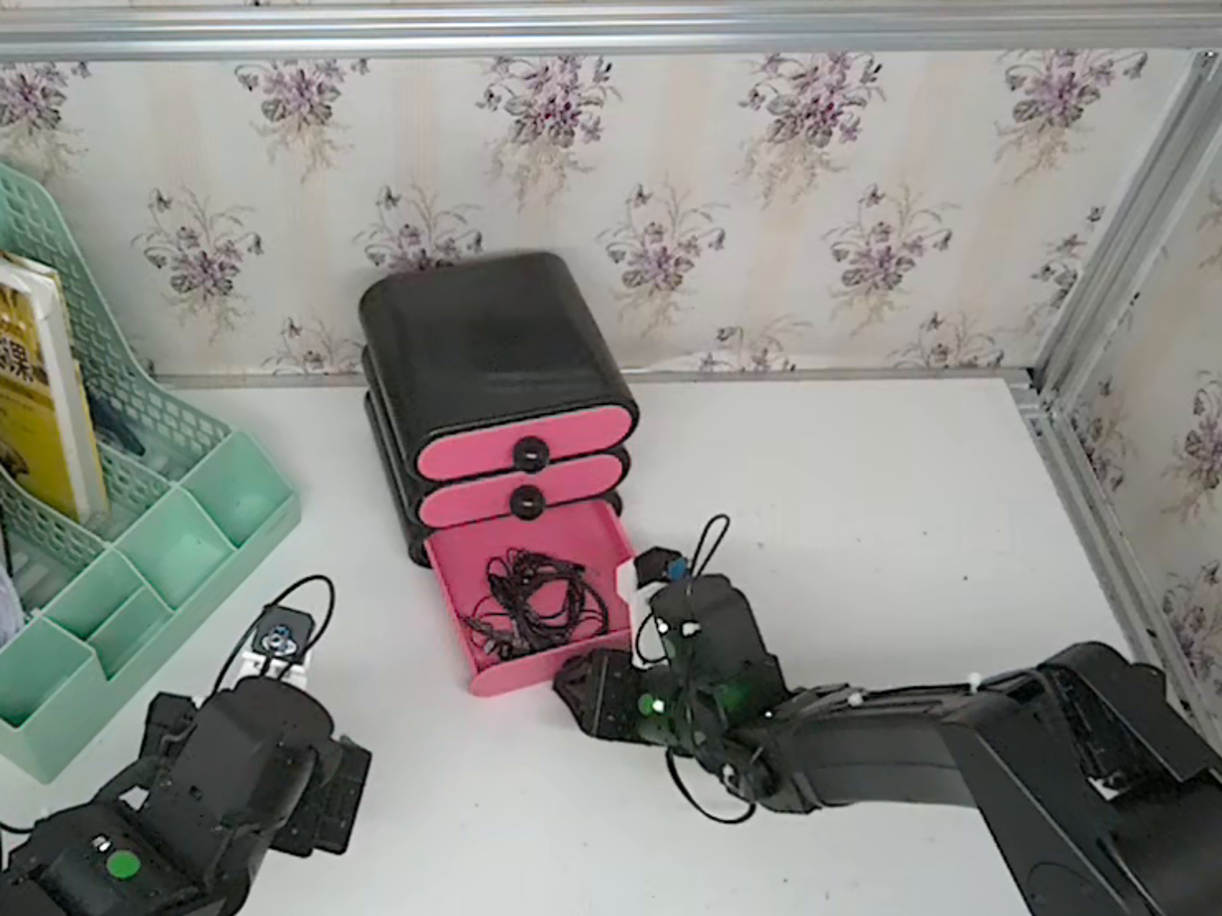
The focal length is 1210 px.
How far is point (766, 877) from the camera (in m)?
0.907
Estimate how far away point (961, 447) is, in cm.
120.1
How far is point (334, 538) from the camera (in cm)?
110.4
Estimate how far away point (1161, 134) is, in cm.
105.2
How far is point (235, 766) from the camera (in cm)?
59.3
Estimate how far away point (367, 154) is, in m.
1.087
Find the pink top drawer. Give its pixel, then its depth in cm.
(525, 445), 96.9 cm
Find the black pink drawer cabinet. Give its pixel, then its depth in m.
(495, 391), 0.979 m
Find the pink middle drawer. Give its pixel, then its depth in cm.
(526, 495), 101.4 cm
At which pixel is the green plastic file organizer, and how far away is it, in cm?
(111, 599), 99.1 cm
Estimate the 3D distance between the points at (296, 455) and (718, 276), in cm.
45.1
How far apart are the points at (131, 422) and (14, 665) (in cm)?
31.3
